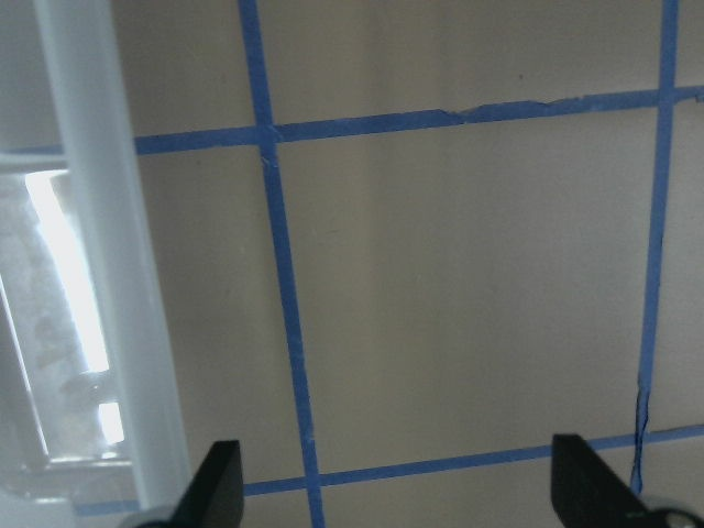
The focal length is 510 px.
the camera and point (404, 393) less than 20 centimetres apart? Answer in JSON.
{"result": false}
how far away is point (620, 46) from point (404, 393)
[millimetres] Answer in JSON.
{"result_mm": 251}
